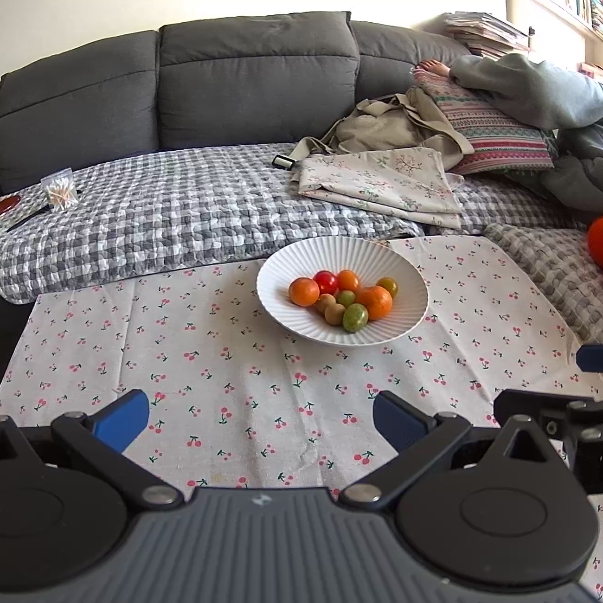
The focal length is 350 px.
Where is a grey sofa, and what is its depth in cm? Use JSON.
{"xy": [256, 84], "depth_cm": 79.7}
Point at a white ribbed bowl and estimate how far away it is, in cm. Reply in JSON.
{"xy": [402, 325], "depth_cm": 35.8}
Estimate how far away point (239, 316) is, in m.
0.433
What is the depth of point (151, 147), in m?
0.883
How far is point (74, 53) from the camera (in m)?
0.748
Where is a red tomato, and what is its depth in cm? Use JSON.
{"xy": [324, 279], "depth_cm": 42.4}
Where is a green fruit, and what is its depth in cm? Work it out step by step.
Location: (355, 318)
Opposite edges: (351, 332), (359, 303)
Size in the image = √((359 − 351)² + (332 − 303)²) = 30 px
Physical size ≈ 3.4 cm
Distance from the camera = focal length × physical size / size in the image = 350 × 3.4 / 30 = 39.7 cm
